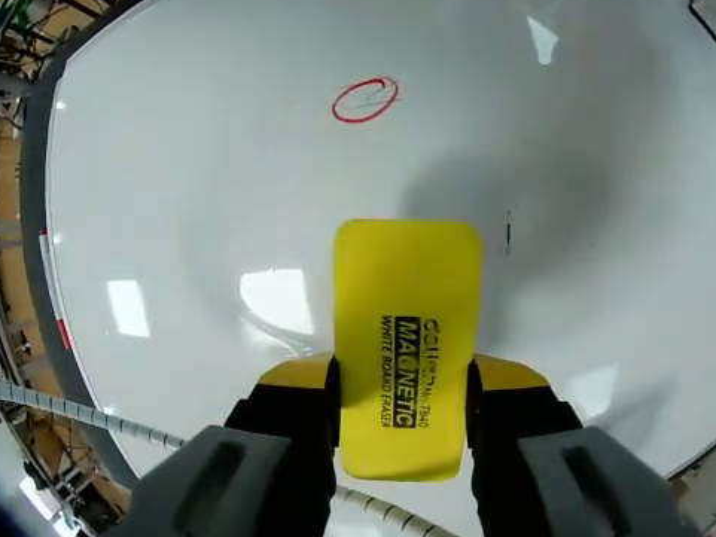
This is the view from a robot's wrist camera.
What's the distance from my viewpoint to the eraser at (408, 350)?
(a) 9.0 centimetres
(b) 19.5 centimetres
a
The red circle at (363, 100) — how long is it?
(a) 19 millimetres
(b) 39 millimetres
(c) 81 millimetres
b
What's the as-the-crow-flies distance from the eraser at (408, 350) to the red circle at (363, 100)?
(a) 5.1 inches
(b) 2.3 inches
a
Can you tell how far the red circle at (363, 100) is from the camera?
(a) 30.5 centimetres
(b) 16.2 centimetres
b
